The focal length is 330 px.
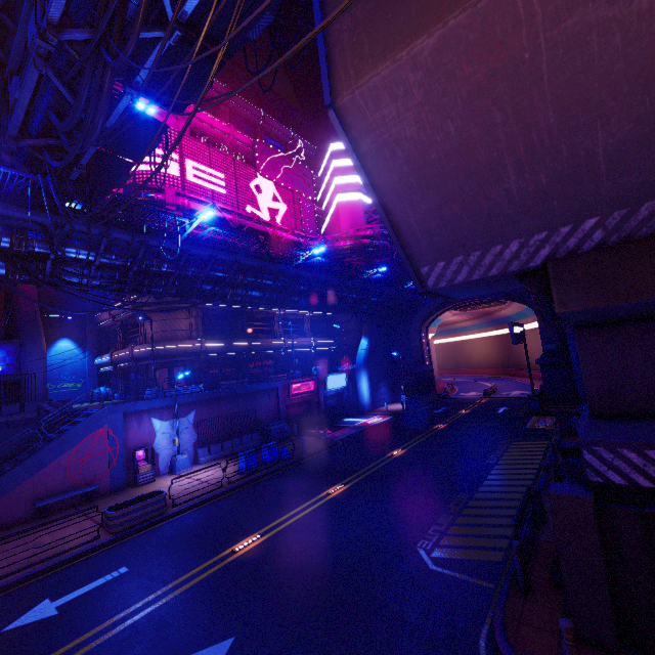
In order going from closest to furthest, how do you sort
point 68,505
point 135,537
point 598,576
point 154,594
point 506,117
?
point 506,117 → point 598,576 → point 154,594 → point 135,537 → point 68,505

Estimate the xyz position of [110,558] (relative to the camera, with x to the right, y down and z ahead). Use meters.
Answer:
(-7.62, 8.08, 11.47)

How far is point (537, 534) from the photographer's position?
9797mm

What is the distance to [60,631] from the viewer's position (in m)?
8.21

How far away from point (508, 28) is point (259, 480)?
1933 centimetres

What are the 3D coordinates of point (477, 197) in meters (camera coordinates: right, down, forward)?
(3.09, -2.69, 6.75)

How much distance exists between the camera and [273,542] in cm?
1131

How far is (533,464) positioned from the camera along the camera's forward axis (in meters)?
15.9

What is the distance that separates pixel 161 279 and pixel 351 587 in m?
15.3

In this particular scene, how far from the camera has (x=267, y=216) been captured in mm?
36656

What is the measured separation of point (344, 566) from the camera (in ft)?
31.5

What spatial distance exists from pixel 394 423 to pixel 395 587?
21113 millimetres

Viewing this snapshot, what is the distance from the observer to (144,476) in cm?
1869

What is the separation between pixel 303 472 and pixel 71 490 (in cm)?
1180

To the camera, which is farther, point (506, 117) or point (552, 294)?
point (552, 294)

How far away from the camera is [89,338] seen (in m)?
34.2

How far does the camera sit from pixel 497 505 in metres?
12.3

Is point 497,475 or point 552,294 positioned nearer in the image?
point 552,294

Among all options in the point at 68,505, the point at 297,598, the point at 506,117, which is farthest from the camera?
the point at 68,505

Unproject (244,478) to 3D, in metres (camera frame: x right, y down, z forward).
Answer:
(-4.54, 8.22, 17.83)

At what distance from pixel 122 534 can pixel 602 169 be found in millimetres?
18170

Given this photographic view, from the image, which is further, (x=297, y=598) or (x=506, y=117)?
(x=297, y=598)

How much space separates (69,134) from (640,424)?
57.2 ft
